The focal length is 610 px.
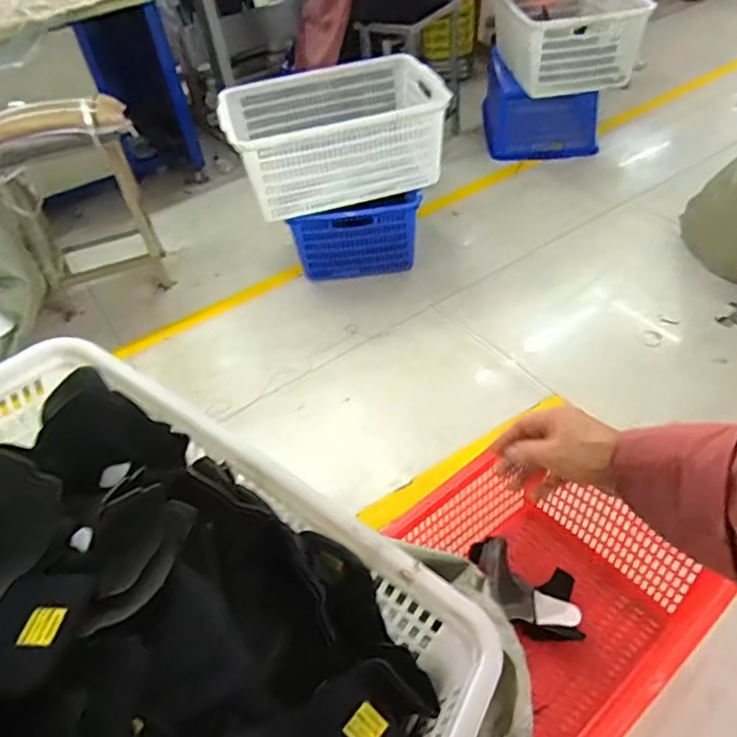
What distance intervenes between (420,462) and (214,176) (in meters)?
1.42

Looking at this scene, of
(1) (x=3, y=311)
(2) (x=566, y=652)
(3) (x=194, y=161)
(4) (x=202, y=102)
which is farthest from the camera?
(4) (x=202, y=102)

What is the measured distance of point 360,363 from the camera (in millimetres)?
1523

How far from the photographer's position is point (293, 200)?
1577 millimetres

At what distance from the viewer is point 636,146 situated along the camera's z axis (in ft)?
7.05

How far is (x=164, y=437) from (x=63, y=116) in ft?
3.84

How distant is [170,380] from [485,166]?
1.46m

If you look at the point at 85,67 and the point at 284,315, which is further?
the point at 85,67

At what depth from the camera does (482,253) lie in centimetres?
185.3

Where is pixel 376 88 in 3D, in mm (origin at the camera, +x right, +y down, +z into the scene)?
(23, -787, 1709)

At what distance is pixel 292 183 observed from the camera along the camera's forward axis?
154.5 centimetres

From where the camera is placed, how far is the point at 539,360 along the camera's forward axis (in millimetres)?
1610

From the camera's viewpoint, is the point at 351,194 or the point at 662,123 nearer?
the point at 351,194

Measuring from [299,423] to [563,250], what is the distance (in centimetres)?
91.1

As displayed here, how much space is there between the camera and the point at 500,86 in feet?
7.27

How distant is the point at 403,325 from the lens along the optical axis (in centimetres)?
164.9

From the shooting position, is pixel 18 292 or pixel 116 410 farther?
pixel 18 292

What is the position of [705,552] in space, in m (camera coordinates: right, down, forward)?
(0.250, 0.136, 0.451)

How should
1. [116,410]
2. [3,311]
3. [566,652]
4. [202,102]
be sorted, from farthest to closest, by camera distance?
[202,102] → [3,311] → [566,652] → [116,410]

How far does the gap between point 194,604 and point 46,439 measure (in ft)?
0.76

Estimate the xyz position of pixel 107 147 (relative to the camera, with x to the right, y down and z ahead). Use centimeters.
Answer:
(-66.3, -56.2, 154.5)

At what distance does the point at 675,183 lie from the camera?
1862 mm

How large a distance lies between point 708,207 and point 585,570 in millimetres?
1042
